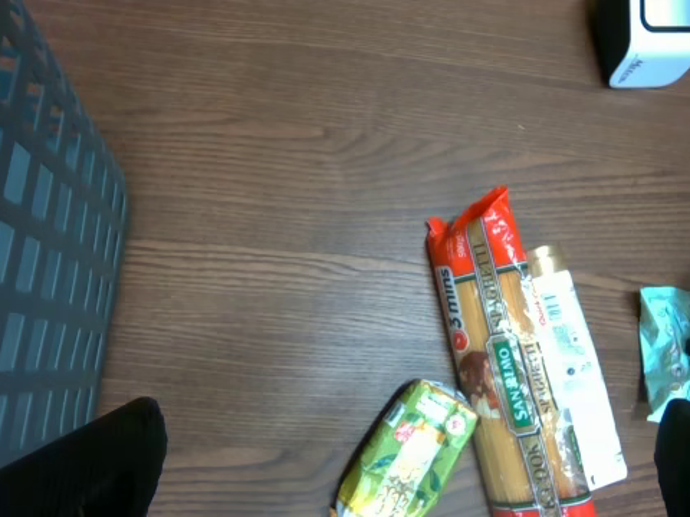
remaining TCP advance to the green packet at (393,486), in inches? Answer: approx. 6.6 inches
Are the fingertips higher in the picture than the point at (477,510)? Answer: yes
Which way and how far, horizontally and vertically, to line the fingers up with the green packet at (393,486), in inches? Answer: left by 0.3 inches / down by 9.2 inches
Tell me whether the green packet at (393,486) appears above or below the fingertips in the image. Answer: below
